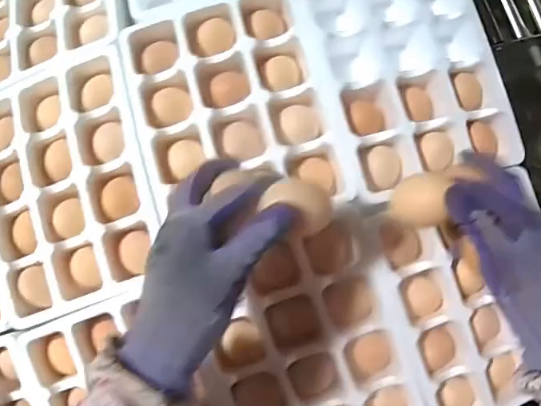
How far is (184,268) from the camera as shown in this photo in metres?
0.287

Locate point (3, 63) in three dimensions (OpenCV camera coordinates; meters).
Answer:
(-0.307, -0.164, 0.483)

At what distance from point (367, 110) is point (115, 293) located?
0.986 feet

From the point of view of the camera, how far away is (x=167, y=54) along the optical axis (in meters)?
0.485

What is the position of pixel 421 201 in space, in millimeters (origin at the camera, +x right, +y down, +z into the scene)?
(103, -2, 328)

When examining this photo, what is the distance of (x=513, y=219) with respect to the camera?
0.309 metres

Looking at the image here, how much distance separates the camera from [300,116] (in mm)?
483

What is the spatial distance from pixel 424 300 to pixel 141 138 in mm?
324

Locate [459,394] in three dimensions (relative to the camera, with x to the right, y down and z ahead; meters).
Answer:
(0.197, 0.202, 0.464)

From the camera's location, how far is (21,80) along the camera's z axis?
462 millimetres

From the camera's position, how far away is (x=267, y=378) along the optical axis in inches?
17.72

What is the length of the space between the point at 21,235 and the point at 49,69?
17.2 cm

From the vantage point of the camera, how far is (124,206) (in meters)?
0.471

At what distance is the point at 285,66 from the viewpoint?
19.78 inches

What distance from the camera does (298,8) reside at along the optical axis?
1.556 ft
